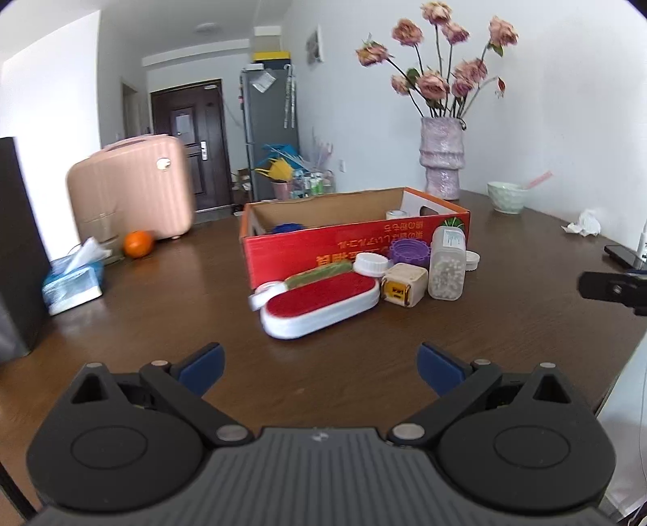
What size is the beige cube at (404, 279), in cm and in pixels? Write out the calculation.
Real size ~ 4.8 cm
Edges: (397, 304), (410, 264)
Size in the image = sqrt((410 - 397)**2 + (304 - 264)**2) = 42 px
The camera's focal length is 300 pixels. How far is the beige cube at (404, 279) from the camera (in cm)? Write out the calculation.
Depth = focal length * real size / size in the image = 300 * 4.8 / 42 = 34.3 cm
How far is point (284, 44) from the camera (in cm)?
278.3
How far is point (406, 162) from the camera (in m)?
1.336
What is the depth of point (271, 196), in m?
3.145
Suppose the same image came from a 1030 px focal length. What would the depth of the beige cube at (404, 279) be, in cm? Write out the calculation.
Depth = focal length * real size / size in the image = 1030 * 4.8 / 42 = 117.7 cm
